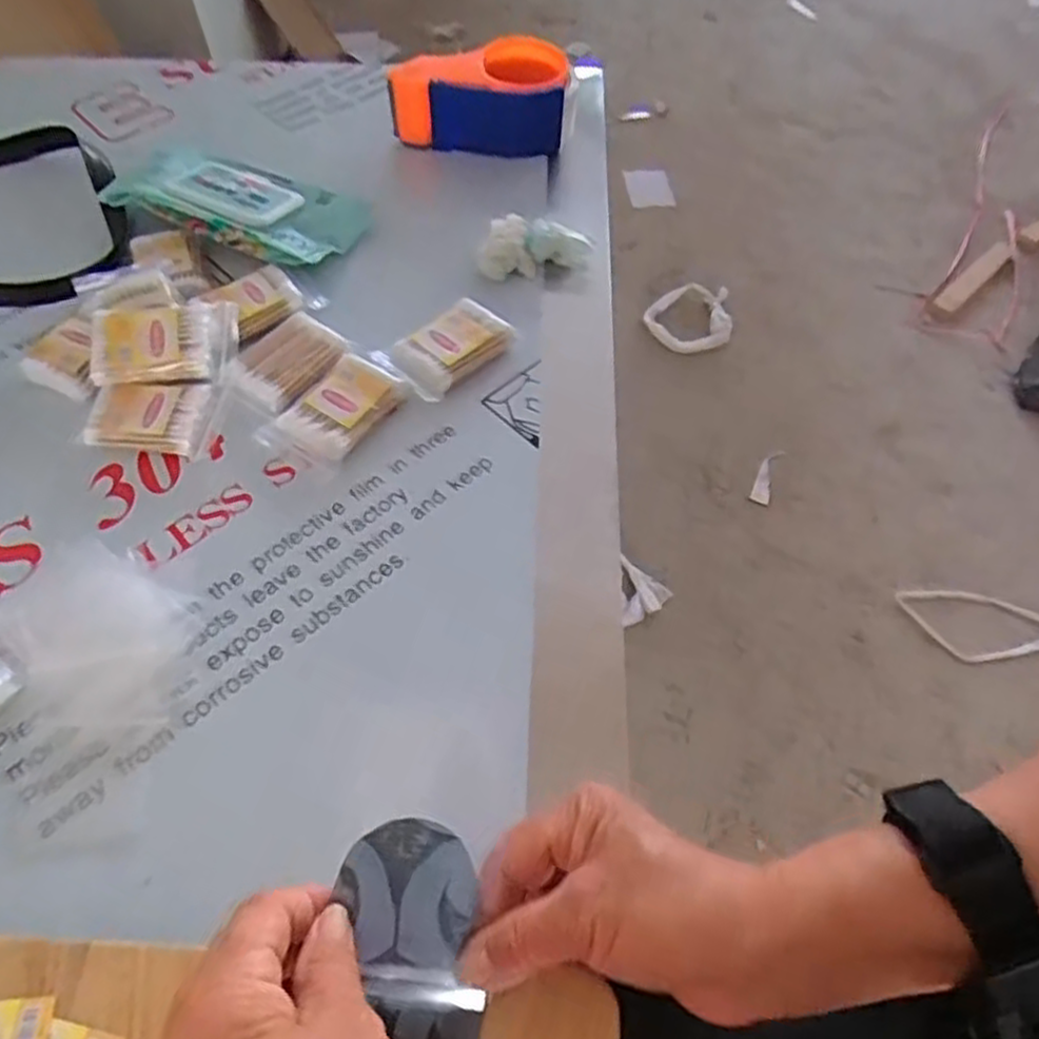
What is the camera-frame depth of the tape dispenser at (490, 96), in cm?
71.1
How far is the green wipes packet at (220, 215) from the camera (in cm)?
63.9
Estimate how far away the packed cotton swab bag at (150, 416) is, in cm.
52.4
